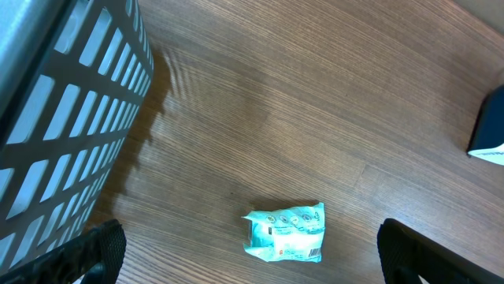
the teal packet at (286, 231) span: 0.098 meters
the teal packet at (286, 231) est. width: 0.062 meters
